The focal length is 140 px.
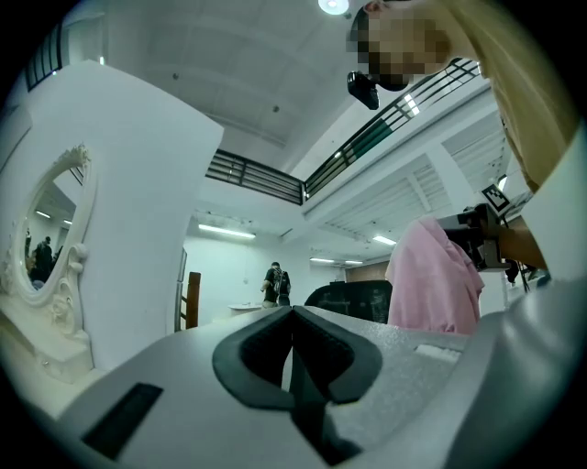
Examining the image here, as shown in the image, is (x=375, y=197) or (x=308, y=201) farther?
(x=308, y=201)

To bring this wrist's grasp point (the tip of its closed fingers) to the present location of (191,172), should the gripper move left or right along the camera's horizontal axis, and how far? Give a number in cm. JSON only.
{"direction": "left", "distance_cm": 53.0}

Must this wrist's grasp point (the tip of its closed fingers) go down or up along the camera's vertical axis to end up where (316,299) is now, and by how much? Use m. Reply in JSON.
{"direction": "down", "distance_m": 0.214}

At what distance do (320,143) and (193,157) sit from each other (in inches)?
190.35

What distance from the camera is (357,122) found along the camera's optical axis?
352.8 centimetres

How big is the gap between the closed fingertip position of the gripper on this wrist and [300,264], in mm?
4324

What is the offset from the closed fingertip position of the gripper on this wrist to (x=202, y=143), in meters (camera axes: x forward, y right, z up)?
(0.525, -0.544, 0.591)

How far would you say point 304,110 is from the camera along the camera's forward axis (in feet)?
11.680

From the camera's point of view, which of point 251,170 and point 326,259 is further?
point 326,259

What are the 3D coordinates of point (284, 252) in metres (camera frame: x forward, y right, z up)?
(4.119, -0.277, -0.526)

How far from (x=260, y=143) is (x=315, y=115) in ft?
7.444

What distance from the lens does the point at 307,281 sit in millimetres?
4307

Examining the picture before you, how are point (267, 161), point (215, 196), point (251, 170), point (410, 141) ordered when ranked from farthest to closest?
1. point (267, 161)
2. point (251, 170)
3. point (215, 196)
4. point (410, 141)

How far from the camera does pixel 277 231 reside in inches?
150.74

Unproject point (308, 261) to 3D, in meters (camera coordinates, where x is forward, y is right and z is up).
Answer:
(4.614, 0.494, -0.904)

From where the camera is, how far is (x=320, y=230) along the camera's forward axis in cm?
345.5

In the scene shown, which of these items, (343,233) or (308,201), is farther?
(343,233)

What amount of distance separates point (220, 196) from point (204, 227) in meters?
0.824

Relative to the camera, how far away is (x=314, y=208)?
285.7cm

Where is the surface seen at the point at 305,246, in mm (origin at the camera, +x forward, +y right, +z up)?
(4737, 408, -414)

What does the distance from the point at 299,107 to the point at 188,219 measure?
16.377 ft

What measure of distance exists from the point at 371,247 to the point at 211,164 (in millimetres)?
6031

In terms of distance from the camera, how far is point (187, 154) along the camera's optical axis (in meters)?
0.569

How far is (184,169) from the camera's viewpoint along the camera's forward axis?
0.551 meters

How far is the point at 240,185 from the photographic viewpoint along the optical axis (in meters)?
2.612

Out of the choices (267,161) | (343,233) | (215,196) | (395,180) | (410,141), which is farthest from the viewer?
(267,161)

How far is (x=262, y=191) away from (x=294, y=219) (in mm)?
926
